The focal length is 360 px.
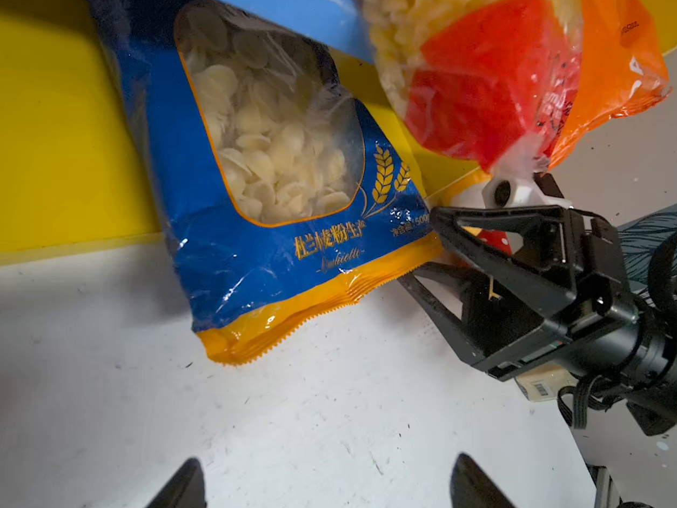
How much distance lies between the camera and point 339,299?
15.6 cm

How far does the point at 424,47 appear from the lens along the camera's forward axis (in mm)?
97

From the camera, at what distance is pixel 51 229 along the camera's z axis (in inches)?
5.76

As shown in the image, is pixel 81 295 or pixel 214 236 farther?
pixel 81 295

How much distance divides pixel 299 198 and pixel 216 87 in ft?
0.172

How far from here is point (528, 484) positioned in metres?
0.369

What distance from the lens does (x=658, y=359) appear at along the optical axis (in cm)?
21.1

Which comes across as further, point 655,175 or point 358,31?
point 655,175

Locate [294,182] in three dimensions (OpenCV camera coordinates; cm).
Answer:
(-1.9, -2.9, 15.7)

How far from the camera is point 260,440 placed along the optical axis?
187 millimetres

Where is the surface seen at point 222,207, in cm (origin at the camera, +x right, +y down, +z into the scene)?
(-4.3, -1.6, 13.4)

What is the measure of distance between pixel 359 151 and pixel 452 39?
98 mm

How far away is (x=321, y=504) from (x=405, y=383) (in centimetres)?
11.5

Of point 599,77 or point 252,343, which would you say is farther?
point 599,77

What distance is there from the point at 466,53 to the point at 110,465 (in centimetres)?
18.0

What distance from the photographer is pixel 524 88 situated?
0.090m

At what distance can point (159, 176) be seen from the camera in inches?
5.26

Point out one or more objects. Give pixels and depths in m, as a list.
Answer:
- blue-yellow pasta bag (275, 187): 0.151 m
